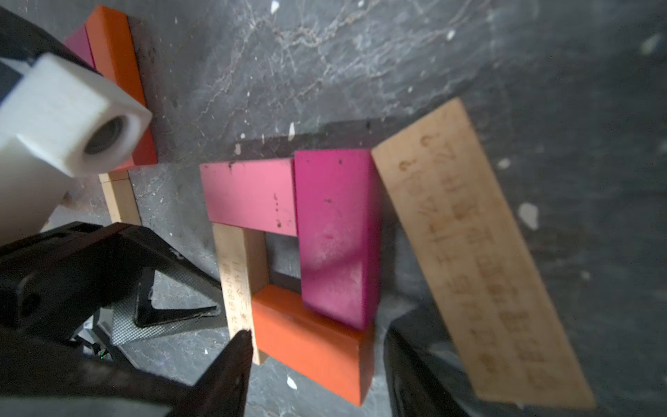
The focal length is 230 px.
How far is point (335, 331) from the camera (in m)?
0.092
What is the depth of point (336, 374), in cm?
9.6
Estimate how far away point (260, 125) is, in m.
0.110
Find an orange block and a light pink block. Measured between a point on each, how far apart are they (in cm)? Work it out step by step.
Orange block: pixel (327, 351), depth ≈ 9.6 cm
Light pink block: pixel (248, 188), depth ≈ 10.1 cm
Difference in the image plane ≈ 7.1 cm
Depth difference = 10.1 - 9.6 = 0.5 cm
Distance = √(difference in the image plane² + depth difference²) = √(7.1² + 0.5²) = 7.1 cm
